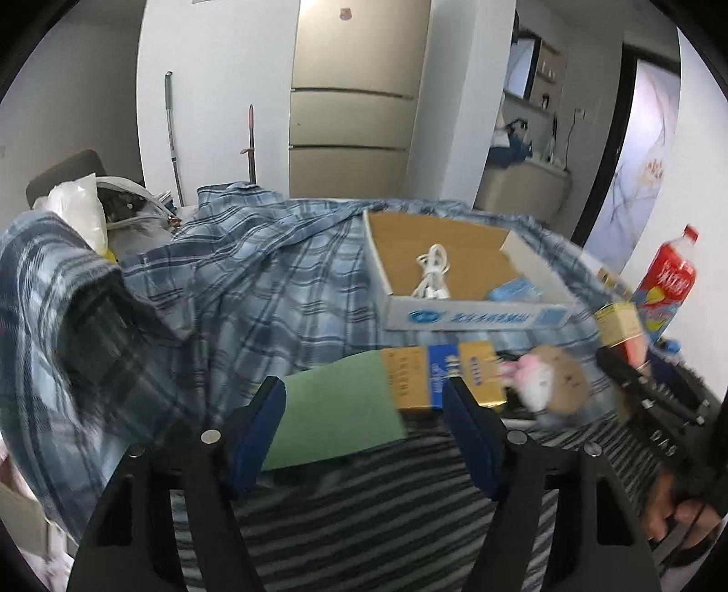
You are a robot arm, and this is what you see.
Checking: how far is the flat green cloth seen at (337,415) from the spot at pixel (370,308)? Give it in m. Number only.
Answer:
0.130
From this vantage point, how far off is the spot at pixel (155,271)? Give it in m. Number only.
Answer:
0.212
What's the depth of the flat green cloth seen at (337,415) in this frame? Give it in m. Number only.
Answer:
0.157
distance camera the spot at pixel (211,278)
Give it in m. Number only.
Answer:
0.257
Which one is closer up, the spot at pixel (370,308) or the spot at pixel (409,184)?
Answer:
spot at pixel (370,308)
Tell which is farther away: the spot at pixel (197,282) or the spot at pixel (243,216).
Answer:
spot at pixel (243,216)
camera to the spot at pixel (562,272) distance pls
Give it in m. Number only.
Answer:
0.374
